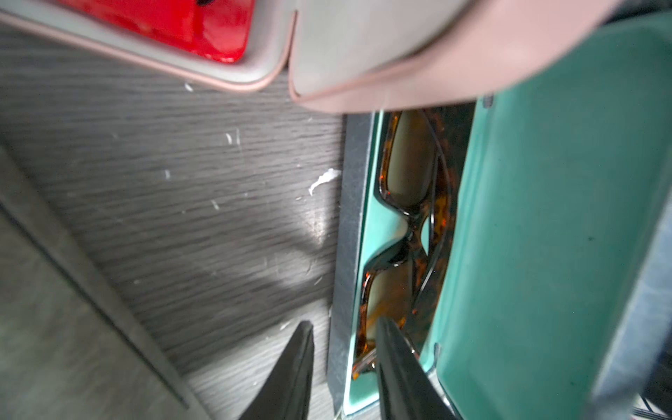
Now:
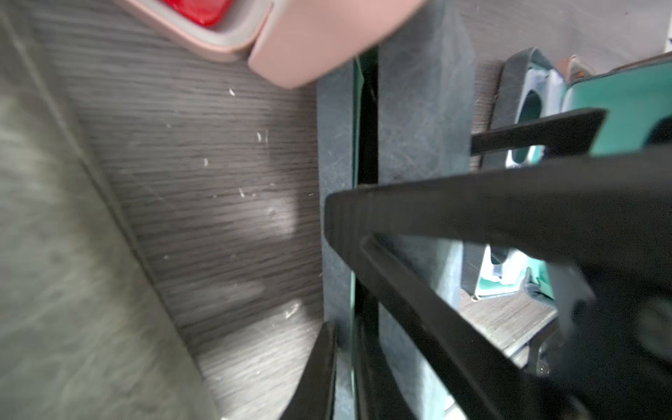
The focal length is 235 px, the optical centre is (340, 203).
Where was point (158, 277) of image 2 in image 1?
[130, 302]
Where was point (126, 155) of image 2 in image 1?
[68, 176]
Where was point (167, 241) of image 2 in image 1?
[134, 265]
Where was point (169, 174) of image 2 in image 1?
[125, 192]
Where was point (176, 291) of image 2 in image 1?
[153, 314]
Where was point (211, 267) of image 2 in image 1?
[190, 286]
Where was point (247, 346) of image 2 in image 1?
[240, 360]
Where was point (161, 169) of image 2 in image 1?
[115, 187]
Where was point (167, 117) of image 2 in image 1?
[111, 126]
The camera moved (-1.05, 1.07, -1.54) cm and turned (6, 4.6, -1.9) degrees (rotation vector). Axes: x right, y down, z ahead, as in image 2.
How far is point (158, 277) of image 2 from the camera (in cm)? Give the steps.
In image 1: (130, 302)
Lens distortion: small
Without the rotation = (130, 302) rotated by (-6, -4.6, 1.9) degrees = (76, 334)
Shift in x = 76 − 158 = -82 px
Pixels from centre = 76 − 340 = -264 px
Depth = (focal length × move right − pixels from centre × move ahead) ÷ shift = (235 × (-1.05) − (-264) × (-1.54)) ÷ (-82) = (-246.75 − 406.56) ÷ (-82) = -653.31 ÷ (-82) = 8.0 cm
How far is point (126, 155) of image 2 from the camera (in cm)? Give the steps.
In image 1: (68, 176)
Lens distortion: small
Without the rotation = (68, 176) rotated by (-6, -4.6, 1.9) degrees = (23, 189)
Shift in x = 23 − 126 = -103 px
Pixels from centre = 23 − 340 = -317 px
Depth = (focal length × move right − pixels from centre × move ahead) ÷ shift = (235 × (-1.05) − (-317) × (-1.54)) ÷ (-103) = (-246.75 − 488.18) ÷ (-103) = -734.93 ÷ (-103) = 7.1 cm
